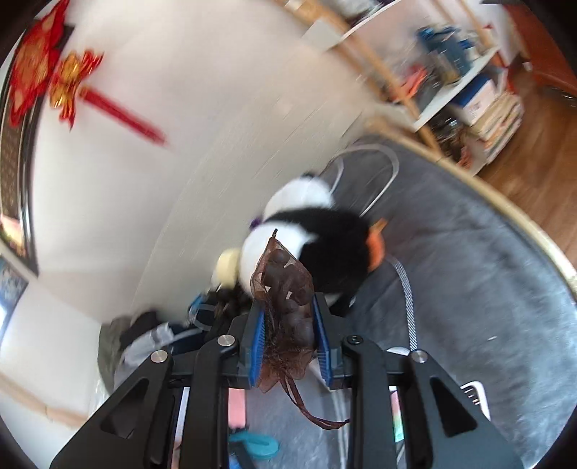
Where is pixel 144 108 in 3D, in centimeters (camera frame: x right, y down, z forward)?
(-43.9, -40.9, 48.9)

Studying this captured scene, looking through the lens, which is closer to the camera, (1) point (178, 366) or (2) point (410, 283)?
(1) point (178, 366)

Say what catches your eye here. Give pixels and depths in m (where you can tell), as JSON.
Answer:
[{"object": "plush panda", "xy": [314, 245], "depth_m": 0.273}, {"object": "brown mesh pouch", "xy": [287, 307]}]

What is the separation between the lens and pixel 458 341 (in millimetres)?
181

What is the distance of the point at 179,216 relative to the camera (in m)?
0.756

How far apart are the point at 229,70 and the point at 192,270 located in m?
0.800

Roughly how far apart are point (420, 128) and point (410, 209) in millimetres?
295

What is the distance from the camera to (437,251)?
264 mm

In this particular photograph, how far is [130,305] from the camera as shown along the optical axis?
40.83 inches

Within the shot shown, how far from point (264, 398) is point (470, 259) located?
0.460 metres

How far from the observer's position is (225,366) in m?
0.069

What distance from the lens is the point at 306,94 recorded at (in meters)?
0.549

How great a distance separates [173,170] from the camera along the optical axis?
0.645 m

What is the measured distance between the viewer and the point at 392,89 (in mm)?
406

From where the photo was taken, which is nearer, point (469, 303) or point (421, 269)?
point (469, 303)

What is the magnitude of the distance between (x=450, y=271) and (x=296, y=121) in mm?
576

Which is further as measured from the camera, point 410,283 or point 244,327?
point 410,283

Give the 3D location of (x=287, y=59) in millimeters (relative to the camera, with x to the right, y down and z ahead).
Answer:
(5, -515, 475)
